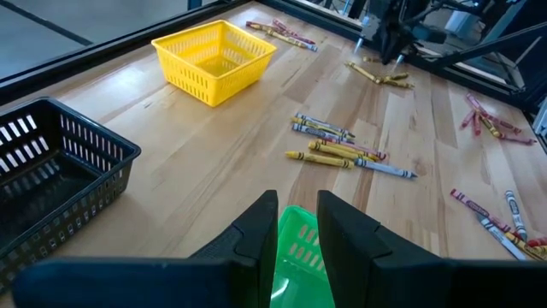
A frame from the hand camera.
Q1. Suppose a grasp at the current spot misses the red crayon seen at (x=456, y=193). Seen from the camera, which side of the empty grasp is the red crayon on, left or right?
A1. right

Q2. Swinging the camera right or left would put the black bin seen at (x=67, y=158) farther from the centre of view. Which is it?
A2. right

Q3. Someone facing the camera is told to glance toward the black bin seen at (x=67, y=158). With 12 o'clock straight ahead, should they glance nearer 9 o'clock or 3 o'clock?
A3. 3 o'clock

